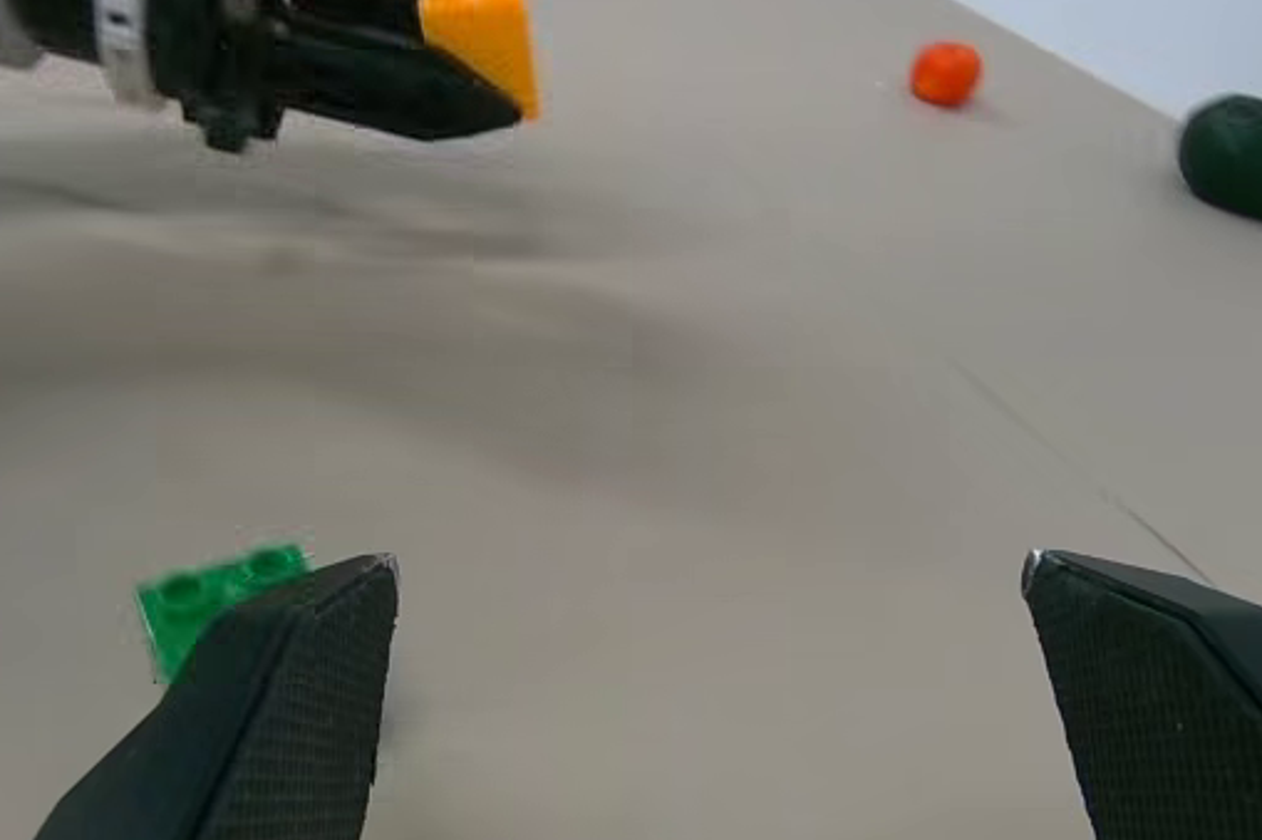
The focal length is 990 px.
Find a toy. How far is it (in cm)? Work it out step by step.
Position in the image: (948, 65)
Endpoints: (916, 63), (975, 83)
Span in the image = √((975 - 916)² + (83 - 63)²) = 62 px
Physical span ≈ 3.7 cm
Depth = focal length · physical span / span in the image = 990 · 3.7 / 62 = 59.1 cm
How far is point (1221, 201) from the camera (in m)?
0.55
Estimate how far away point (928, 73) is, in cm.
58.8
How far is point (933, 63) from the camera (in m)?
0.59
